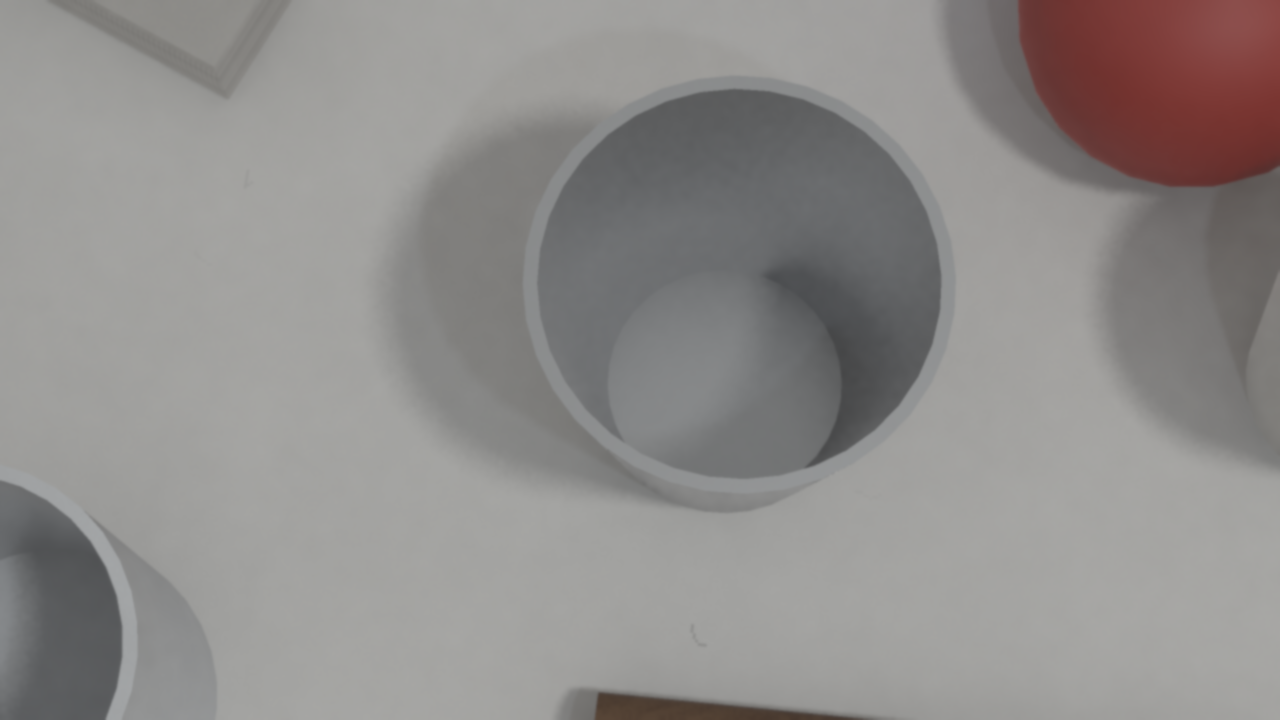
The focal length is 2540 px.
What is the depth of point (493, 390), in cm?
62.5
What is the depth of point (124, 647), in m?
0.511
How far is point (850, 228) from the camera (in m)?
0.577
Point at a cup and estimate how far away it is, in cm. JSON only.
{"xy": [738, 288], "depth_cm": 62.7}
